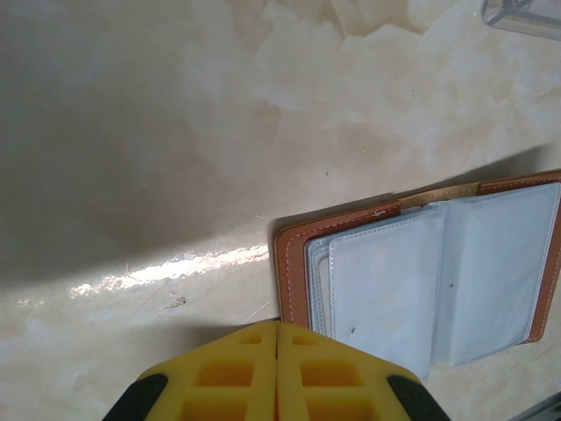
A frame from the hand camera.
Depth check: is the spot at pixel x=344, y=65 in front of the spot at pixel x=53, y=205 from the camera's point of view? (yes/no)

no

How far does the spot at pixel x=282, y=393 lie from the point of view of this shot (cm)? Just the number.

5.9

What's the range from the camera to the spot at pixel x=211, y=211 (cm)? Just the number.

11.8

